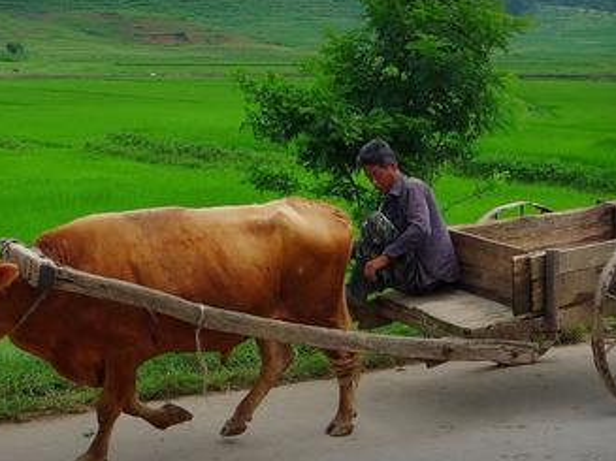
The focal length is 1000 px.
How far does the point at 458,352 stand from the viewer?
16.8 ft

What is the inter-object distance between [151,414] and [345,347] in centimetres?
101

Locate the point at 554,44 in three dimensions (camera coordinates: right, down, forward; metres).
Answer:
(14.76, -11.19, 60.65)

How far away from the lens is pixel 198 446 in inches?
199

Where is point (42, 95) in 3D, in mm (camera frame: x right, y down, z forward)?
(-8284, -4230, 30737)

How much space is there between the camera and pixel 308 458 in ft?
16.1

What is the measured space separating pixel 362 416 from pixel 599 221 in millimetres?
2333

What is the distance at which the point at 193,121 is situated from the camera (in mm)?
24282

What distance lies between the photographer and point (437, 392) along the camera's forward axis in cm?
601

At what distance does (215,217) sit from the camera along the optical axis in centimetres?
506

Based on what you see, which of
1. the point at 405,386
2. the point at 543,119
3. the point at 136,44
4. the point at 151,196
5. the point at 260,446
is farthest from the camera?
the point at 136,44

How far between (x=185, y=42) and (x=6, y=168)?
4619cm

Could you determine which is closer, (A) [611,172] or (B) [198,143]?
(A) [611,172]

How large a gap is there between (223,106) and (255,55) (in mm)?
26584

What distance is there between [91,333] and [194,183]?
430 inches

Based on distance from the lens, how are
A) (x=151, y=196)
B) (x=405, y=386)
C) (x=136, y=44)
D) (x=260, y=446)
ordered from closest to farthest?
(x=260, y=446) < (x=405, y=386) < (x=151, y=196) < (x=136, y=44)

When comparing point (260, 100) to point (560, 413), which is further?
point (260, 100)

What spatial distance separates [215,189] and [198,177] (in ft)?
4.67

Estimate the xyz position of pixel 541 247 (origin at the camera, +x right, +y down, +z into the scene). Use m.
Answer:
(1.49, 0.11, 6.50)

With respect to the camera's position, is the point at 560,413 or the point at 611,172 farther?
the point at 611,172

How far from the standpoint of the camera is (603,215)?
6.80 m

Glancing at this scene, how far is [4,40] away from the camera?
165ft

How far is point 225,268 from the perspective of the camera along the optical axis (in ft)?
16.3
